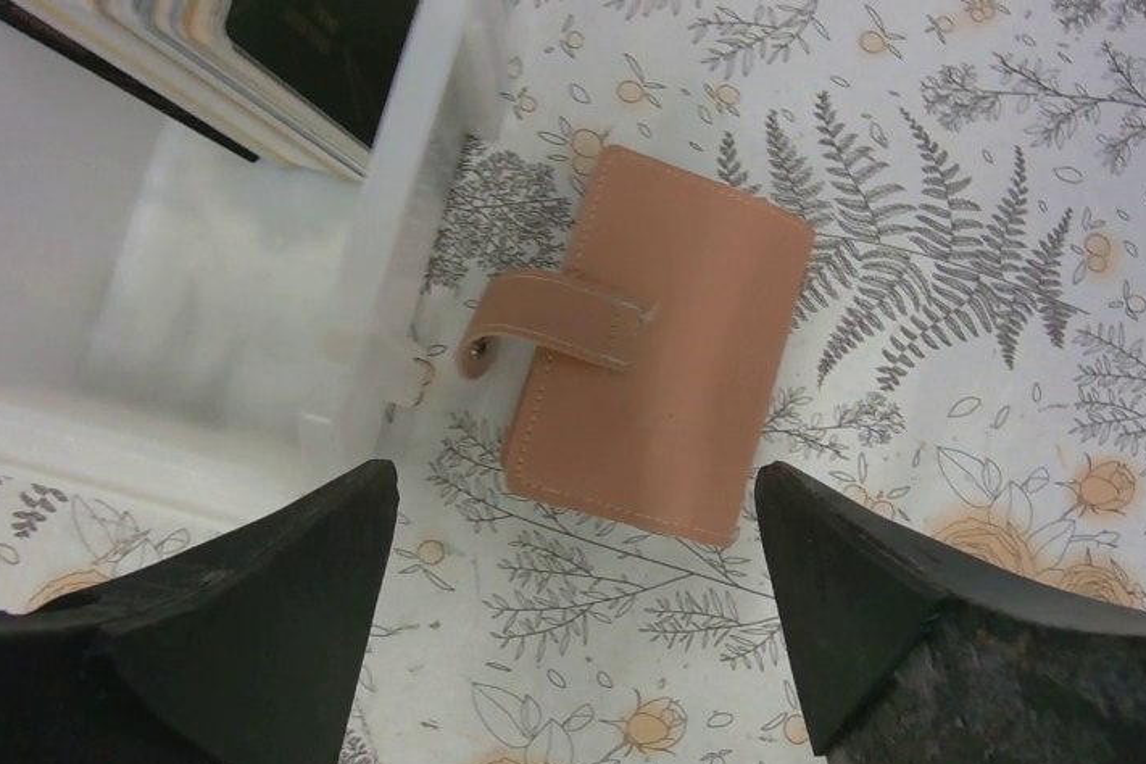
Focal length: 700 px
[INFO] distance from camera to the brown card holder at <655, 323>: 0.20 meters
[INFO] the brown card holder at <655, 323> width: 0.09 meters
